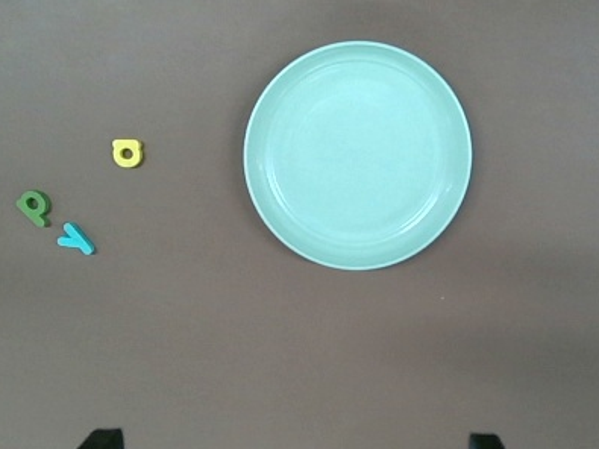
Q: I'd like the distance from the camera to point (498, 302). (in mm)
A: I'd estimate 552mm.
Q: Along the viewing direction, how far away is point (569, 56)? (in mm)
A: Roughly 502mm from the viewpoint.
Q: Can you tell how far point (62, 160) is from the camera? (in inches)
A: Point (62, 160) sits about 21.9in away.
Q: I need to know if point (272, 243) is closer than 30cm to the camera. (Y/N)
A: N
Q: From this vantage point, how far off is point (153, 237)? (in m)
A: 0.564m, roughly.
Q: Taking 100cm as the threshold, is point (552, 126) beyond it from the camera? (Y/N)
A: N
